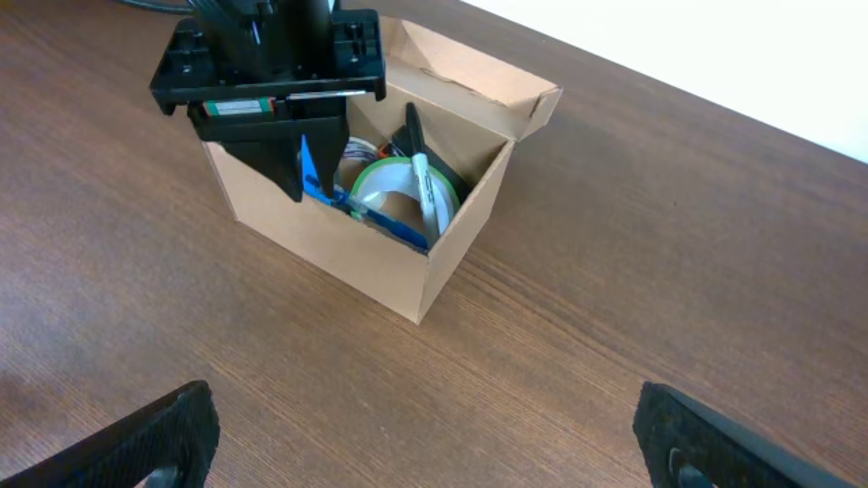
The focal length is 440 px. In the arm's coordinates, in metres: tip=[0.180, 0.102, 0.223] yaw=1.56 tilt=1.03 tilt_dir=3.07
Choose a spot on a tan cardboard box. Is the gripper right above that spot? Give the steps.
Tan cardboard box: pixel (456, 102)
Where the gripper would land: below the image
Error right in the image ~ 0.035 m
Error up in the image ~ 0.291 m
Image right, in the arm's axes = (cos(yaw), sin(yaw)) = (cos(1.56), sin(1.56)) = (0.011, 1.000)
Image up, in the arm's axes = (-sin(yaw), cos(yaw)) = (-1.000, 0.011)
Move = error right * image right + error up * image up = 0.035 * (0.011, 1.000) + 0.291 * (-1.000, 0.011) = (-0.291, 0.038) m
Target = tip + move = (0.180, 0.102) + (-0.291, 0.038) = (-0.111, 0.140) m
Length of the move = sqrt((-0.291)**2 + 0.038**2) = 0.293 m
Lined up (within 0.02 m)? 0.293 >= 0.02, so no
